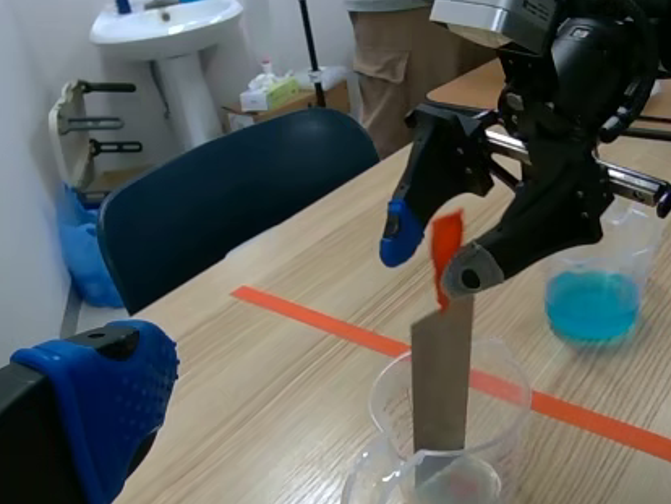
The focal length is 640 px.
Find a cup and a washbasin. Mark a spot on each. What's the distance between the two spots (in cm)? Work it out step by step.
Cup: pixel (461, 488), depth ≈ 36.0 cm
Washbasin: pixel (180, 29), depth ≈ 234.5 cm
Difference across the image ≈ 141.2 cm
Depth difference = 234.5 - 36.0 = 198.5 cm
Total distance = √(difference across the image² + depth difference²) = √(141.2² + 198.5²) = 243.6 cm
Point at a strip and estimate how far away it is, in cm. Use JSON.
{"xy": [634, 438], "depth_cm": 43.4}
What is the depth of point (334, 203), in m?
0.801
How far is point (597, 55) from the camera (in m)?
0.291
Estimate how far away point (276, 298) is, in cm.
63.6
